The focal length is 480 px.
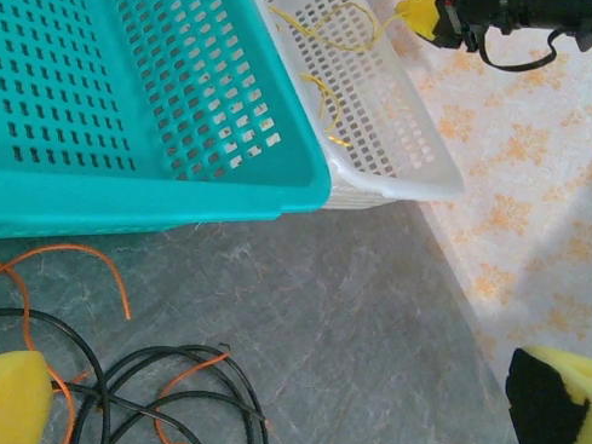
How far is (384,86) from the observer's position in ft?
1.72

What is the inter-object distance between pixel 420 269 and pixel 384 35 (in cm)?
27.5

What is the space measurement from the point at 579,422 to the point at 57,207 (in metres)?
0.13

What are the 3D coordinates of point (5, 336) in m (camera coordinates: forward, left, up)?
(0.203, 0.127, -0.050)

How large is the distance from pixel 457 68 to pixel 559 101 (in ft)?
0.45

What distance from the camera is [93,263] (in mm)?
252

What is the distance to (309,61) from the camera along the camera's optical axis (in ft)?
1.85

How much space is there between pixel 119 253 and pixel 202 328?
0.07 m

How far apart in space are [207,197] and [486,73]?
1.880 feet

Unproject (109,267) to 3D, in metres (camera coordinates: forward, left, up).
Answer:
(0.258, 0.103, -0.025)

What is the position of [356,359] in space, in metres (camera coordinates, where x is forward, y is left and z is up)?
(0.396, -0.049, -0.112)

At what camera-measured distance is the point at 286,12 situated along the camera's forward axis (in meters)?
0.58

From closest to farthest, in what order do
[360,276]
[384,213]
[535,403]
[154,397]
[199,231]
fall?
[535,403] < [154,397] < [199,231] < [360,276] < [384,213]

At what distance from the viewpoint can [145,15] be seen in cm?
33.0

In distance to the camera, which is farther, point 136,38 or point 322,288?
point 322,288

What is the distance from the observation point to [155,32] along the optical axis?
322mm

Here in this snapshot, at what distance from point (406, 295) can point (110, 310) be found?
34.8cm

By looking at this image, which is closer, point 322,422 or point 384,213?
point 322,422

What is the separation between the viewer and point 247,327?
1.047 feet

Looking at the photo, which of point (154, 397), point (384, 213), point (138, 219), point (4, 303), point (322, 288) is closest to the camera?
point (138, 219)

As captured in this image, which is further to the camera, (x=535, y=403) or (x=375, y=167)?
(x=375, y=167)

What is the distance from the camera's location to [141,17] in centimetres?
33.0

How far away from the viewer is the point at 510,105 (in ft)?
2.06
